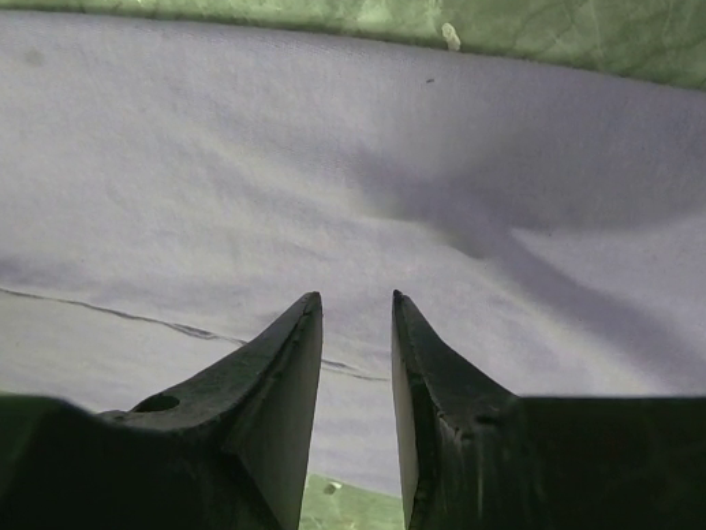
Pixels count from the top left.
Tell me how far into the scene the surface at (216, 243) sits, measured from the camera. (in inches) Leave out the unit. 7.8
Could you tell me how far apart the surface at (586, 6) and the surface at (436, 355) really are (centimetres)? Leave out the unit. 8.2
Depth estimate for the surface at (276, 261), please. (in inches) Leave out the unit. 7.7
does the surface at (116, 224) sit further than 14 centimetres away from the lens Yes
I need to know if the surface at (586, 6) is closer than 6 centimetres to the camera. No
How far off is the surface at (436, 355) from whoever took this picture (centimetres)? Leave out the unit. 9.8
